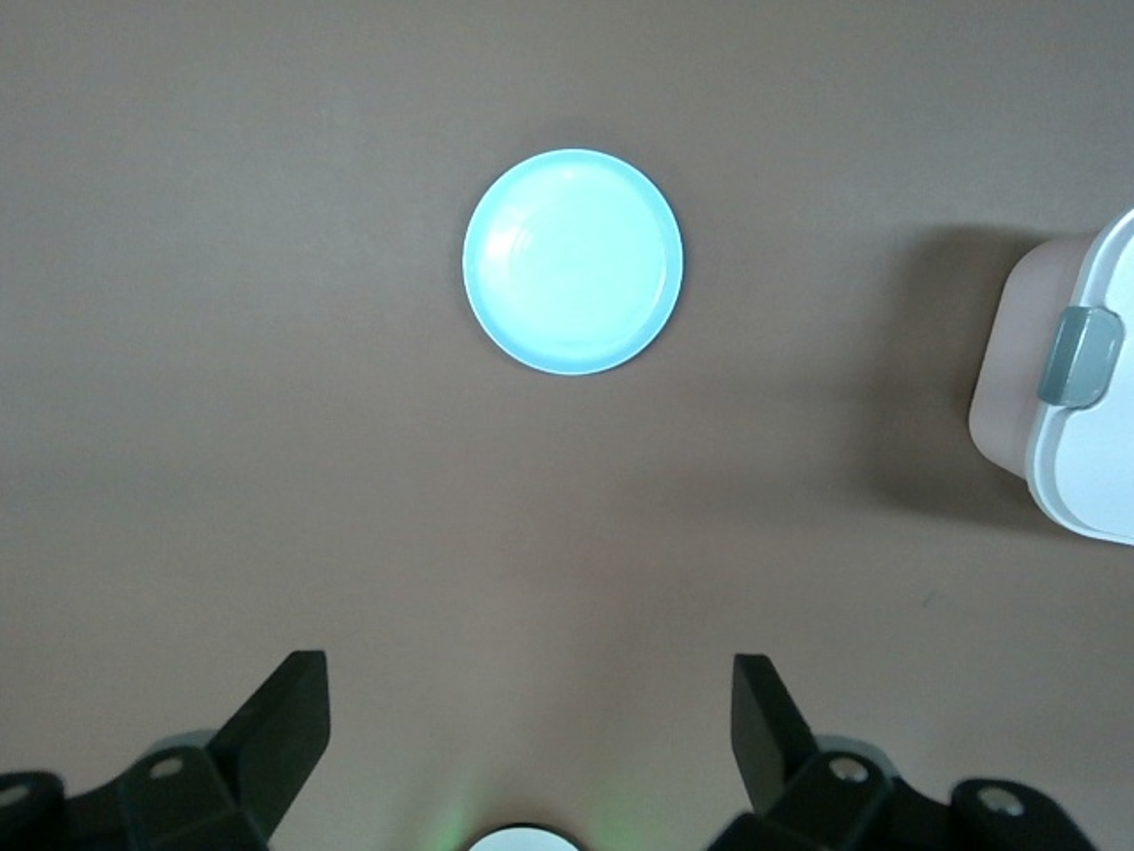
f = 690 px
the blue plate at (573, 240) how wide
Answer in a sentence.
The physical width of the blue plate at (573, 240) comes out to 185 mm.

